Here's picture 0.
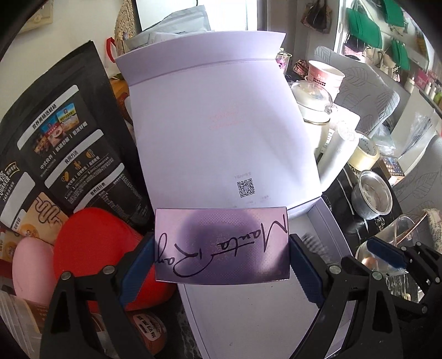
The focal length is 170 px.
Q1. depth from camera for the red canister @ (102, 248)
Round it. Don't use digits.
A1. ten centimetres

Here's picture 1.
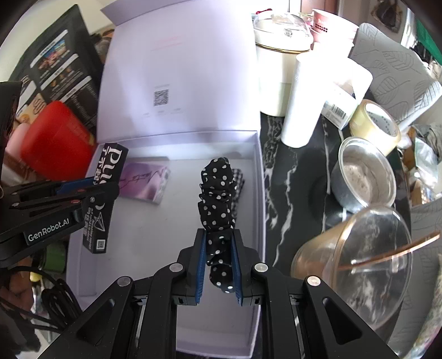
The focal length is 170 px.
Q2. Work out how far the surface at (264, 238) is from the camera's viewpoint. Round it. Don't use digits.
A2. thirteen centimetres

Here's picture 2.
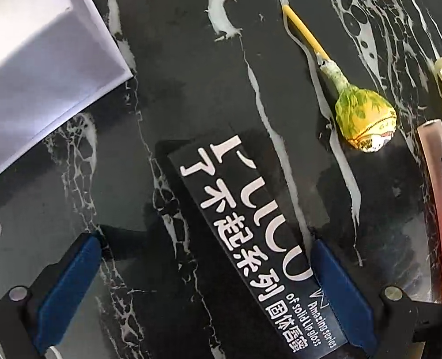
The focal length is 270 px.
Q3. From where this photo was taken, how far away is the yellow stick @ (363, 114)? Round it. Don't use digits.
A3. nine centimetres

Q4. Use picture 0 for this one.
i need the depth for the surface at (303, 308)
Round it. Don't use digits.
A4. eighteen centimetres

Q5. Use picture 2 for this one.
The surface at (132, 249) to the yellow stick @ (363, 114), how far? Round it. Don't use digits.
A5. eleven centimetres

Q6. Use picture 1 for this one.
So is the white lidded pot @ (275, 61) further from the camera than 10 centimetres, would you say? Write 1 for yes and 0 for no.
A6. 1

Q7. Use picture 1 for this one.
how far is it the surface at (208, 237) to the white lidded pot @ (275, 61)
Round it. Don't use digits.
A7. twenty-one centimetres

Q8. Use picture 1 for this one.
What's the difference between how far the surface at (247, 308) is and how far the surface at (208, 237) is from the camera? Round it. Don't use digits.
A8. four centimetres

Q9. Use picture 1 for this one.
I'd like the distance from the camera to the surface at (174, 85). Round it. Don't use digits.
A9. eighteen centimetres

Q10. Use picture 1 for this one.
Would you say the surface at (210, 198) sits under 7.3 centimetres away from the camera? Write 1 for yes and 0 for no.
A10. 0

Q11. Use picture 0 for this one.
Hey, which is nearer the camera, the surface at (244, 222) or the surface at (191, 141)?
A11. the surface at (244, 222)

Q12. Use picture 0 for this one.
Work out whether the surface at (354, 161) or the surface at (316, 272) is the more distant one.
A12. the surface at (354, 161)

